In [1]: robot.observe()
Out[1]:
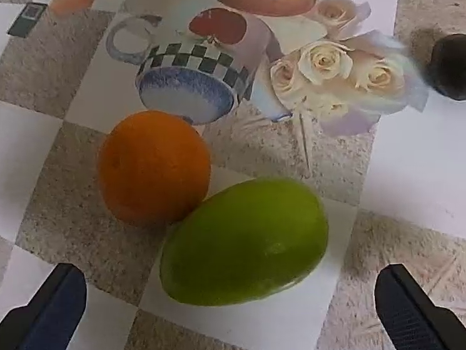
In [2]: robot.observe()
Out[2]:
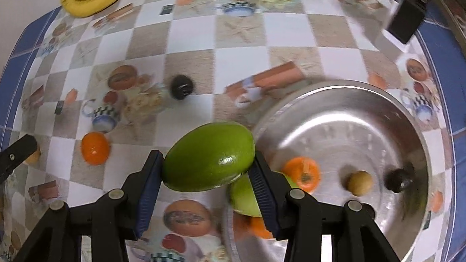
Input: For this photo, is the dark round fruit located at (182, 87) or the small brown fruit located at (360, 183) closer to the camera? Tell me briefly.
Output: Going with the small brown fruit.
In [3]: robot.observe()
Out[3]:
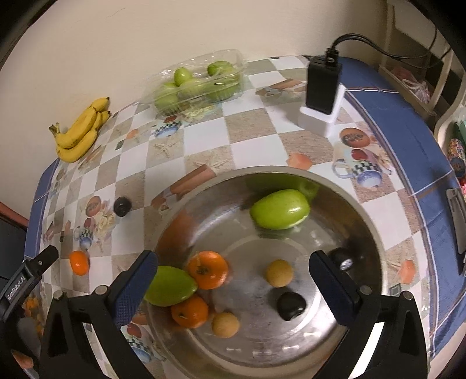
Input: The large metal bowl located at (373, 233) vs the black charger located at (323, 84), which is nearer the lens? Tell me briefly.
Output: The large metal bowl.
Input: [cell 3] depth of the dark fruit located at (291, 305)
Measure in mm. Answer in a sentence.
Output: The depth is 128 mm.
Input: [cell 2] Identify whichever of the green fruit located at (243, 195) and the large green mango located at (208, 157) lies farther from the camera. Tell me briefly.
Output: The green fruit, by depth.
